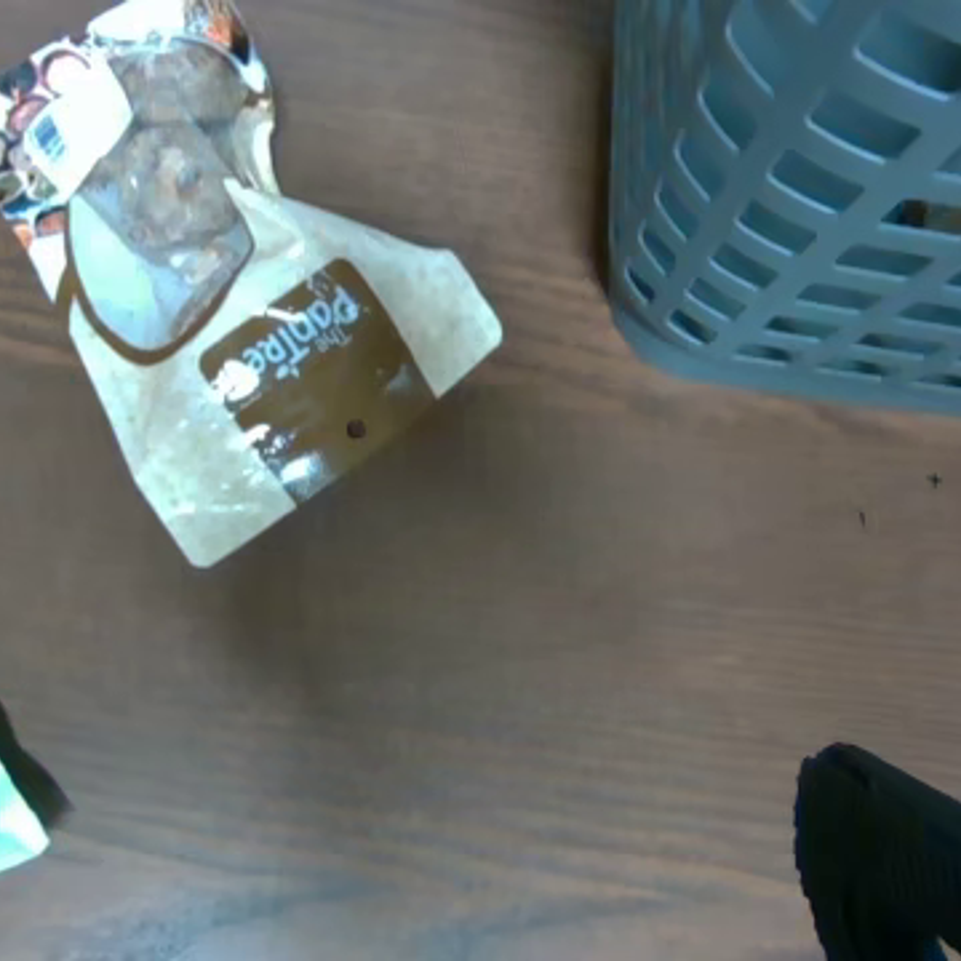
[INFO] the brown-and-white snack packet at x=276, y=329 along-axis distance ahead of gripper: 236 millimetres
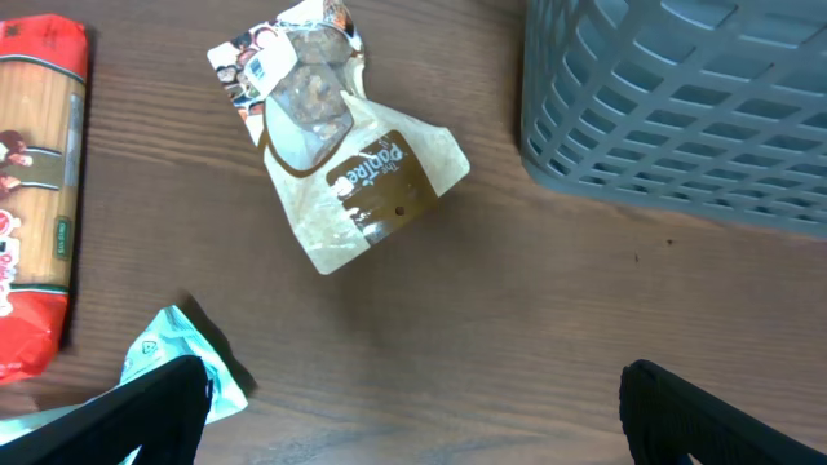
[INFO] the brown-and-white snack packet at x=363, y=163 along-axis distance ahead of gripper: 243 millimetres
